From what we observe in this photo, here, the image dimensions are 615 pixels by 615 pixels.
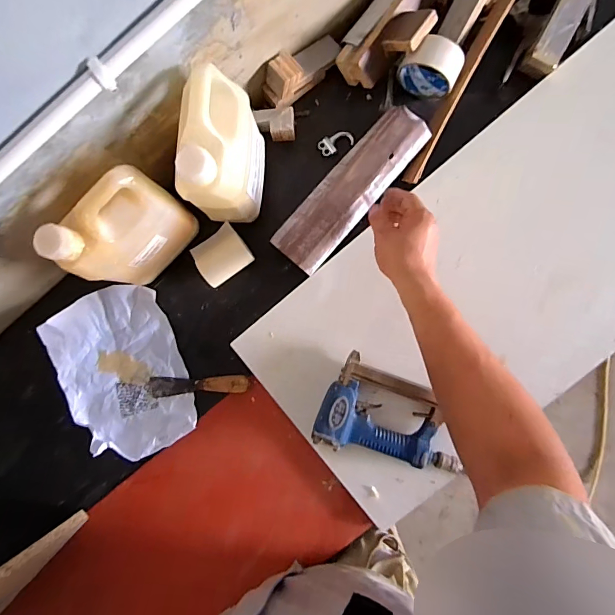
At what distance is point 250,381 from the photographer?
0.643 m

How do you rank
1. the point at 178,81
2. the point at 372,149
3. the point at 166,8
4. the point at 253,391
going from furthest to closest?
1. the point at 253,391
2. the point at 372,149
3. the point at 178,81
4. the point at 166,8

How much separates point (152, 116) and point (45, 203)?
0.183 meters

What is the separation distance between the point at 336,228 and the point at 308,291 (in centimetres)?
10.9

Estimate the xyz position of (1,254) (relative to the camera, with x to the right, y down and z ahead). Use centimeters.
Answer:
(-42.4, -7.3, 51.7)

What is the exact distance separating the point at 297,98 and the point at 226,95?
0.698ft

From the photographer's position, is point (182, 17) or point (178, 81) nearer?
point (182, 17)

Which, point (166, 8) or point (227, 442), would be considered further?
point (227, 442)

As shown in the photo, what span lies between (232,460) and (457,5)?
2.579 feet

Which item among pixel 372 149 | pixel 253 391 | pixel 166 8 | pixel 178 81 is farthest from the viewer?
pixel 253 391

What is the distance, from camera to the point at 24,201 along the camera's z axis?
0.467 metres

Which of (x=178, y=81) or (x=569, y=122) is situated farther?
(x=569, y=122)

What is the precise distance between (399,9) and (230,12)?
274 millimetres

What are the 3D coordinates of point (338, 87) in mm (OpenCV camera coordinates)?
(49, -365, 644)

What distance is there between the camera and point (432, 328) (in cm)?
45.8

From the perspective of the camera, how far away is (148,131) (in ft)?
1.687

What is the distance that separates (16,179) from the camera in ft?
1.373

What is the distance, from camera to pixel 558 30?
1.936 ft

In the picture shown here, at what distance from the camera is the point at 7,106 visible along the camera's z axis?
0.368 metres

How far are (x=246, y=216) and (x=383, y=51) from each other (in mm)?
323

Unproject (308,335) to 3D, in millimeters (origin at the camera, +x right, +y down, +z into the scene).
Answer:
(-1, 46, 655)

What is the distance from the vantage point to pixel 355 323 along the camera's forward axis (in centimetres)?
66.5

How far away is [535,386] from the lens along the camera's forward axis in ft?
2.019
